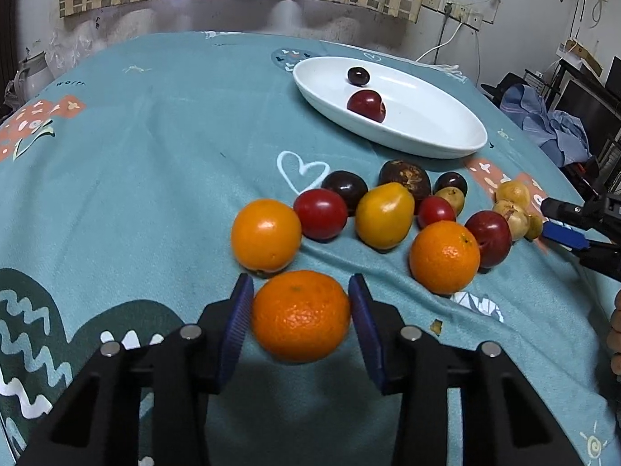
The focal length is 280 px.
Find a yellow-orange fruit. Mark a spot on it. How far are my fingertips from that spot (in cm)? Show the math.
Where the fingertips would meet: pixel (299, 281), depth ~ 13.1 cm
Yellow-orange fruit: pixel (384, 215), depth ~ 15.7 cm
Forward = object depth - fingertip depth = 15.7 - 13.1 = 2.6 cm
Right of the fingertips ~ 4.9 cm
Down from the fingertips ~ -3.1 cm
Distance = sqrt(forward**2 + right**2 + down**2) = sqrt(2.6**2 + 4.9**2 + (-3.1)**2) = 6.4 cm
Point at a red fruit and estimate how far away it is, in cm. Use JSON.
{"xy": [366, 106], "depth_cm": 24.9}
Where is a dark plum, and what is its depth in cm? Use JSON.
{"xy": [358, 76], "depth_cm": 35.8}
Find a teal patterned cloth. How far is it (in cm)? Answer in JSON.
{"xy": [141, 147], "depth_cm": 20.0}
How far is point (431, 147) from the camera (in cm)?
22.8
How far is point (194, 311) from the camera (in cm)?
12.4
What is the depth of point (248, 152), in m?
0.220
